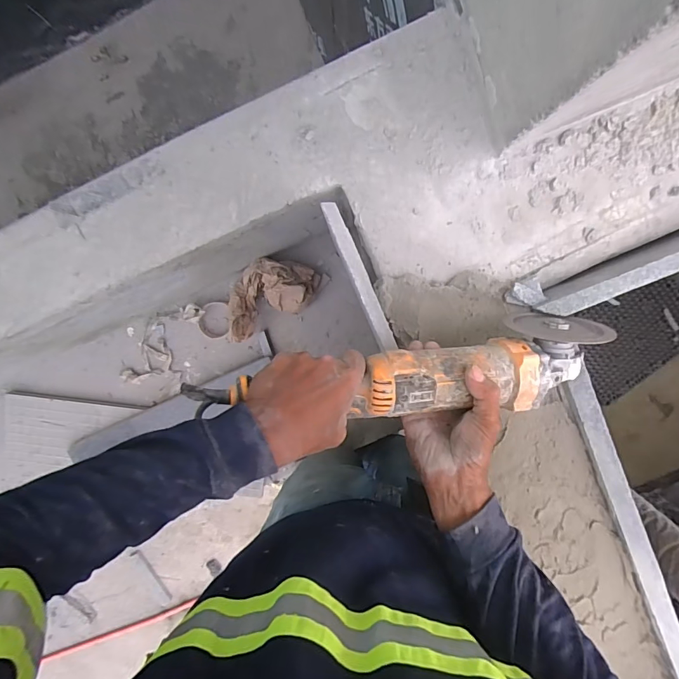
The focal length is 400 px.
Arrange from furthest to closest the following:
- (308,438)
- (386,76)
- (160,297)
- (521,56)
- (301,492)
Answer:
(160,297) → (301,492) → (386,76) → (521,56) → (308,438)

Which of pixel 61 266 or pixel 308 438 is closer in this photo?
pixel 308 438

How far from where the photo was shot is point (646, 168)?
506mm

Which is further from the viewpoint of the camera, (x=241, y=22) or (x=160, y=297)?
(x=241, y=22)

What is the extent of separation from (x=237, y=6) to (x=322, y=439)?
190.8cm

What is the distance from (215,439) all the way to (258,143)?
37.8cm

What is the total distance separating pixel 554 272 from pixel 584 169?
13.0 centimetres

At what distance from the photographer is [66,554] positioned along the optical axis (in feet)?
0.881

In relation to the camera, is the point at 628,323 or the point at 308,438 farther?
the point at 628,323

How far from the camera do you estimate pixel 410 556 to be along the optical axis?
0.389 meters

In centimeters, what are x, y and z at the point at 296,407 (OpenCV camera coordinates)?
(-3.6, 5.7, 33.7)

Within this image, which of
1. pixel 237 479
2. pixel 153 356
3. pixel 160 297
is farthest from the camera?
pixel 153 356

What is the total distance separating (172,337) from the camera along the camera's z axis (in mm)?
898

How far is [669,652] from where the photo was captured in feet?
1.779

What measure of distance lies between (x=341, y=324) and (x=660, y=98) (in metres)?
0.610

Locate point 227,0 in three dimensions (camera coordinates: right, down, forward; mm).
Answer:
(-438, -1325, 1580)

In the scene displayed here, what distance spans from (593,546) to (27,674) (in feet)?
2.016

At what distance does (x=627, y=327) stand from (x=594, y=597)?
136.4 cm

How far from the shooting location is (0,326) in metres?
0.556

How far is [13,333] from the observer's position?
1.848ft

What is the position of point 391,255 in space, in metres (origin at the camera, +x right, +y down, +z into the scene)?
(0.067, -0.108, 0.521)

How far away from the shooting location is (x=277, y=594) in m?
0.287

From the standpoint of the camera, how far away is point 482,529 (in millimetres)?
369
